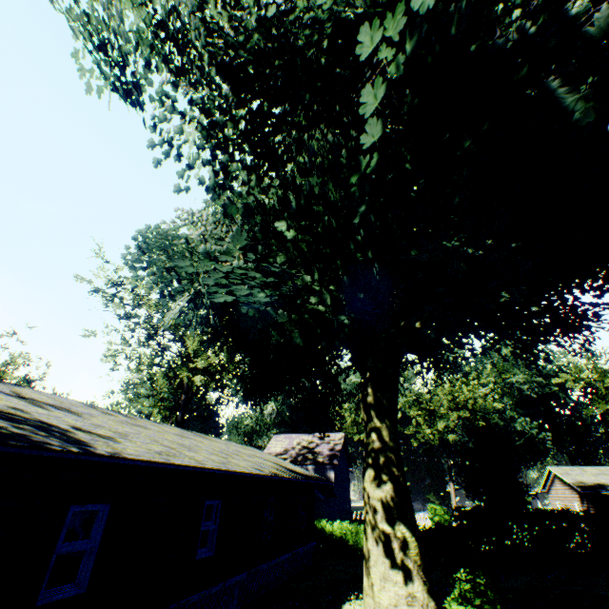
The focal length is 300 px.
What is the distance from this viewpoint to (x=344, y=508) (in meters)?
41.2

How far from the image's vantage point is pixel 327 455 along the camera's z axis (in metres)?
40.7

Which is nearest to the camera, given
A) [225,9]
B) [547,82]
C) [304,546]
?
[547,82]

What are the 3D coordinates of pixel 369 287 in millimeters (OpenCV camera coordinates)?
(1430, -365, 6680)

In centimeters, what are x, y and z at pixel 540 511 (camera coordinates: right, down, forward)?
(1608, 1407, 2070)

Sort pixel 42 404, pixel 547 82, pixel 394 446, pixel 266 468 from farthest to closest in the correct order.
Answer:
pixel 266 468 → pixel 394 446 → pixel 42 404 → pixel 547 82

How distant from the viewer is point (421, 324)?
6684 mm

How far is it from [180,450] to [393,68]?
11247 mm

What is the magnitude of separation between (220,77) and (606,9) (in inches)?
312

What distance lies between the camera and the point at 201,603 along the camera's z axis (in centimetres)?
987

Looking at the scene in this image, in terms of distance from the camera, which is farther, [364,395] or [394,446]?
[364,395]

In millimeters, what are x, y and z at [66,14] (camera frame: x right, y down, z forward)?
(-5801, -7051, 7410)

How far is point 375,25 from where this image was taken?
4055 millimetres

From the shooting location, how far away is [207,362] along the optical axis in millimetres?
26328

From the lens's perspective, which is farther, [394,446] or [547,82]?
[394,446]

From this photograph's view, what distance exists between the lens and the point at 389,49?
441 cm

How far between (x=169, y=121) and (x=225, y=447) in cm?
1514

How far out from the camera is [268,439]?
77.3 metres

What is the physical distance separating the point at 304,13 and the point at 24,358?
4678 cm

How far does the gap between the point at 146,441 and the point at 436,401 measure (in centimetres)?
4427

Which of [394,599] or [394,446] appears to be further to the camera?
[394,446]

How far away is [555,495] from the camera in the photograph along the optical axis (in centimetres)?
3319

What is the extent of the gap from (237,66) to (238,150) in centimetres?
226
